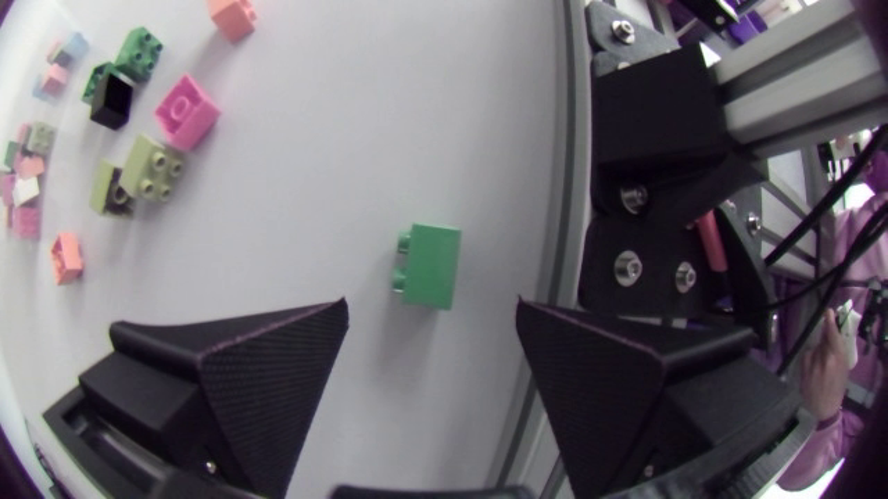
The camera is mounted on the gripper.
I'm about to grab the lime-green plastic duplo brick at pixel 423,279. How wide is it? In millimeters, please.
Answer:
18mm
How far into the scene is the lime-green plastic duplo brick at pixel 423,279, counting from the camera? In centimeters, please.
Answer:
11.6cm
